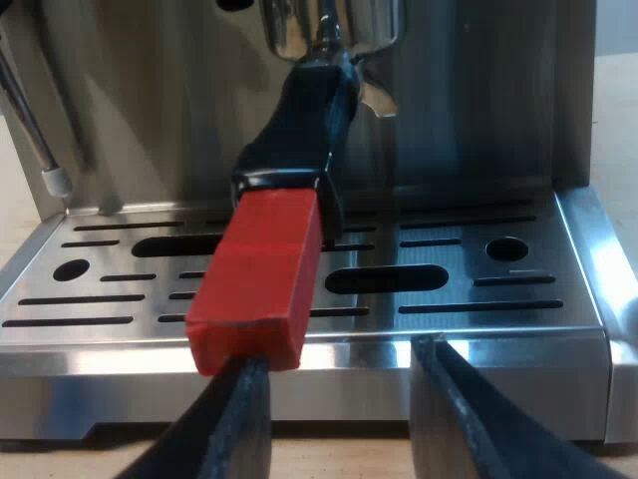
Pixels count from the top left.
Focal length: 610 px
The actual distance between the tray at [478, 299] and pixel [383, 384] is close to 5.5 centimeters.
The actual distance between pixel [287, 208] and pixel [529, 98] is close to 20.5 centimeters.
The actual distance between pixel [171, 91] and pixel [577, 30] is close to 20.4 centimeters.
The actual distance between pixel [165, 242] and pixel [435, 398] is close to 25.4 centimeters.
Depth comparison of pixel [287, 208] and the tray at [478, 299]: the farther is the tray at [478, 299].
